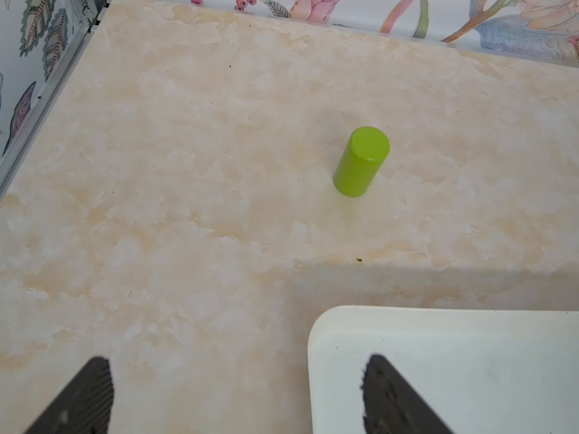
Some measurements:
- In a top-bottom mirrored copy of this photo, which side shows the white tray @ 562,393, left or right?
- right
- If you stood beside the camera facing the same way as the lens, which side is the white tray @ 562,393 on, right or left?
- right
